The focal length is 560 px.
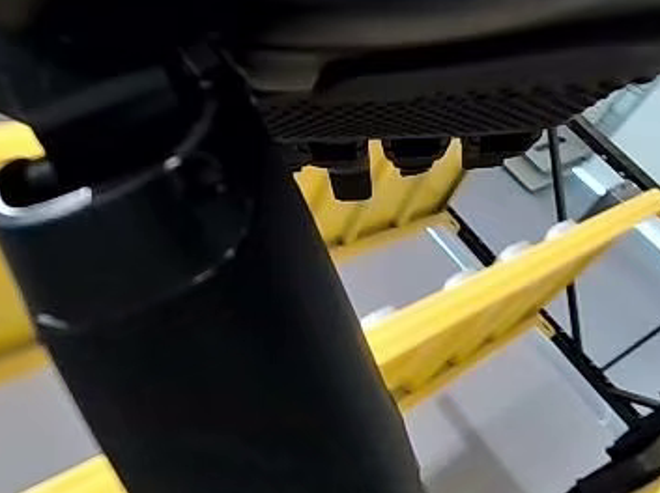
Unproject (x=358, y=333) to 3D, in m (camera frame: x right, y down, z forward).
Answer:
(0.004, 0.011, 0.073)

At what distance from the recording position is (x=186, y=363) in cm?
6.0

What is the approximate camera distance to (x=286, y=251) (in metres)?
0.064

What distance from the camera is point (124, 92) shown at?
2.23 inches

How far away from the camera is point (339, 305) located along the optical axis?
0.070m

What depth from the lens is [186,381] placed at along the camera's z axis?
0.061 meters

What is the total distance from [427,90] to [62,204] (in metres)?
0.041

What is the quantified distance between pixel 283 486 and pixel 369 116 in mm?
47

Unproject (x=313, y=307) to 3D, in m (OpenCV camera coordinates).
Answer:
(-0.002, 0.007, 0.066)

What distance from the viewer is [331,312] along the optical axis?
0.068 metres

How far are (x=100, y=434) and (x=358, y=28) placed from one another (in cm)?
5.2

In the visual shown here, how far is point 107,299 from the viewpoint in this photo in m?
0.057

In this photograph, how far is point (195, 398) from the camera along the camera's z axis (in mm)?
61

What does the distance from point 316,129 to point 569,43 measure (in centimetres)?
3.2

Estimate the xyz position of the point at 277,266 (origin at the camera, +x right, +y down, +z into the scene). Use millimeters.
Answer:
(-6, 2, 63)

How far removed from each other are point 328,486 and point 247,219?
0.035 m

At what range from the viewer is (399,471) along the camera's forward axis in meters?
0.074
